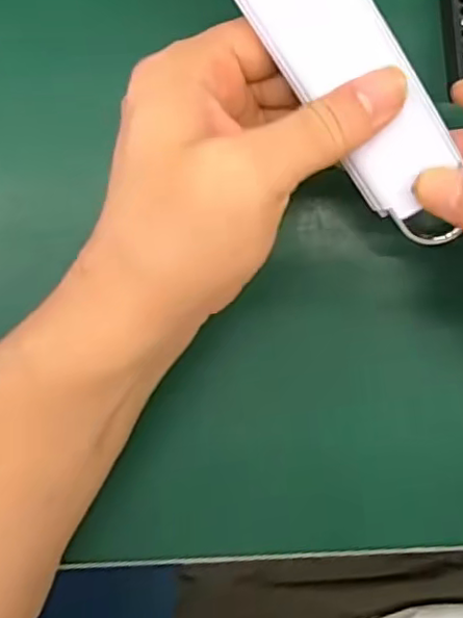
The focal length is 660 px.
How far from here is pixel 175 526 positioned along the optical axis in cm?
35.1

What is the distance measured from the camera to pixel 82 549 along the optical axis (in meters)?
0.335

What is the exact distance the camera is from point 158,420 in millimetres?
351

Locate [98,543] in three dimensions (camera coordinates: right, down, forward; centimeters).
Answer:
(-5.5, 10.1, 33.8)

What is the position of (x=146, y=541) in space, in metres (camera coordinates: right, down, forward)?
(-0.034, 0.104, 0.345)

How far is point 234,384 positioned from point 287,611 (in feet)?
0.657

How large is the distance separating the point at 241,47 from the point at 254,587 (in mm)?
380

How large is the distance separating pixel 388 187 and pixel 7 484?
6.60 inches

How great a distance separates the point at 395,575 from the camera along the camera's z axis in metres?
0.480

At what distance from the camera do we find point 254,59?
0.231m

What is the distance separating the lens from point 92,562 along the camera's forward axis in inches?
13.46

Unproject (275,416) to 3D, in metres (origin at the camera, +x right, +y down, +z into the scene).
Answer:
(0.027, 0.054, 0.369)

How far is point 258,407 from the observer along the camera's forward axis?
367 millimetres

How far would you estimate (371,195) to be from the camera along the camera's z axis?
0.789ft

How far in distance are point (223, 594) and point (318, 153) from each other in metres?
0.370

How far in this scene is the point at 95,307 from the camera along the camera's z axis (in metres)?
0.231
